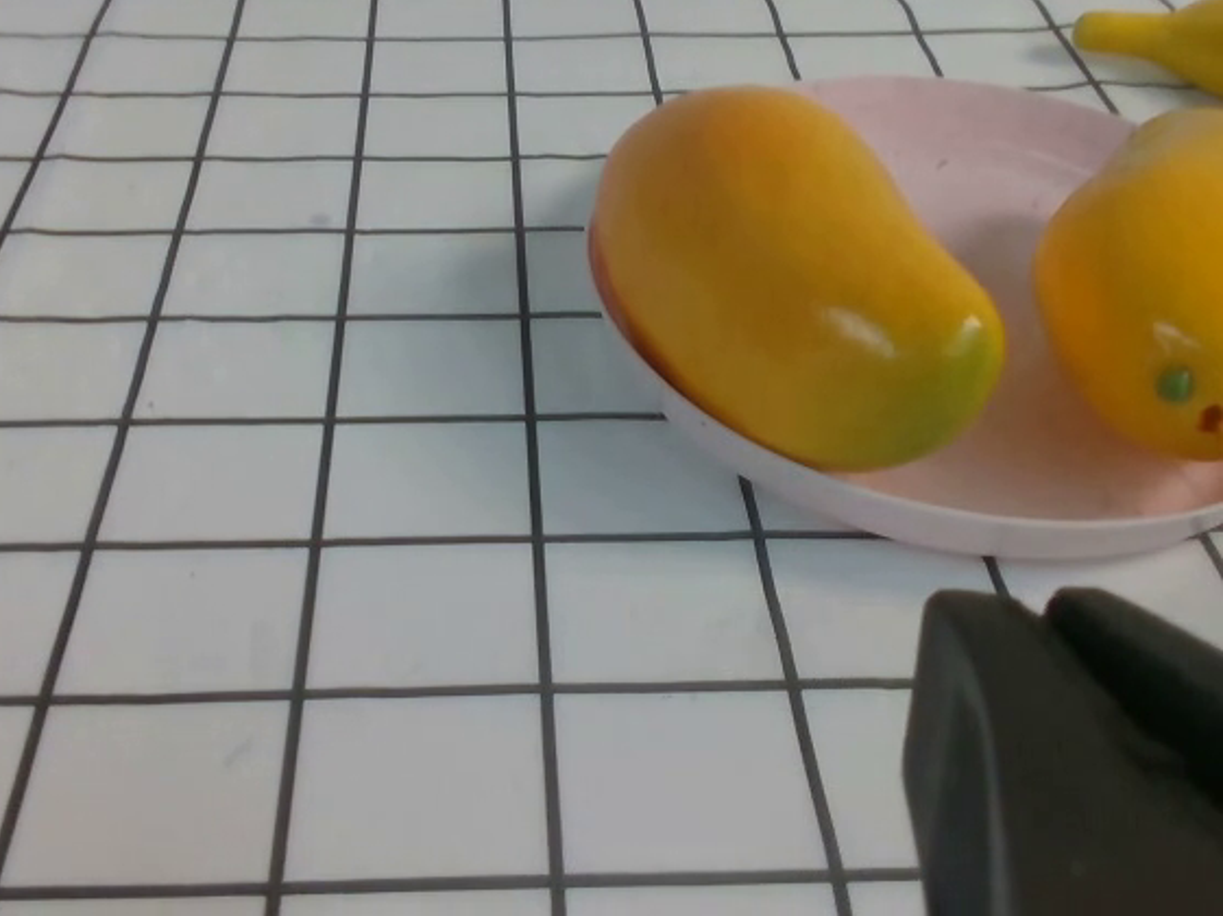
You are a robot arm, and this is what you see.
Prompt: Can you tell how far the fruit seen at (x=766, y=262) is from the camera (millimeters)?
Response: 268mm

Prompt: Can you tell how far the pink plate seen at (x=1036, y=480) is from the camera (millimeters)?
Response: 297mm

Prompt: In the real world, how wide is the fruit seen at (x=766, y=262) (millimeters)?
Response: 63mm

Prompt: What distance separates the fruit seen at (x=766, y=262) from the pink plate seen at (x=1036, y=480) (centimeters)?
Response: 8.5cm

